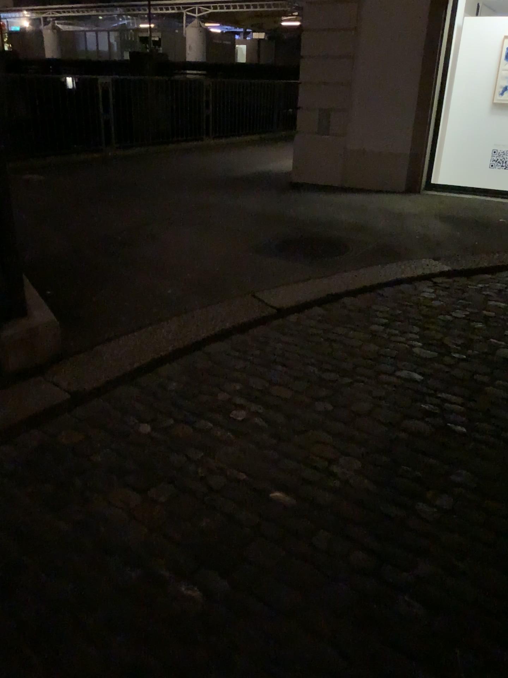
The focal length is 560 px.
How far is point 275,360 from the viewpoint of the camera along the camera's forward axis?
2.93 metres

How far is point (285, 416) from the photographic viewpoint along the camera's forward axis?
2.44m

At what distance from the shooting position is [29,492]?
6.53 feet

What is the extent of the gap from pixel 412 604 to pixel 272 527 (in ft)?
1.57

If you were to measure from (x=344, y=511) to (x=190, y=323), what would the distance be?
1.68m

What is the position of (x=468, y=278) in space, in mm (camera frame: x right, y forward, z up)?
(1553, 4051, 385)

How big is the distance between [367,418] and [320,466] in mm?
395

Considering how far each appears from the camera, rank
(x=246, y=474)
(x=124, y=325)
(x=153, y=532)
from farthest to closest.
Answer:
(x=124, y=325) > (x=246, y=474) > (x=153, y=532)

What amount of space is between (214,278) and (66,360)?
1387 millimetres

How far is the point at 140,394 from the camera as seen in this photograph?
8.61ft

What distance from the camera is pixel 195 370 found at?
284cm

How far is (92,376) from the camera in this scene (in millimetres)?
2701

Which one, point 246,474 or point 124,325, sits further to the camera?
point 124,325

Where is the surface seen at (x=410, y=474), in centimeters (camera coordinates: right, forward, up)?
(57, 205, -52)

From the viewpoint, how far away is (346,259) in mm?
4367

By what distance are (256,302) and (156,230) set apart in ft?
5.36

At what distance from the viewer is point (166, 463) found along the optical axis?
2.15 metres

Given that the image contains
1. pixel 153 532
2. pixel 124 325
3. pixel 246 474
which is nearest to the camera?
pixel 153 532

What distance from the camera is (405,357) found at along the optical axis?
2.92 meters

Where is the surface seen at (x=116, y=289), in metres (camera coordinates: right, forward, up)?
(-0.88, 3.63, 0.28)

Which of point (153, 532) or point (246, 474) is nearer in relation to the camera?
point (153, 532)

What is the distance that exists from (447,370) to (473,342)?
41cm
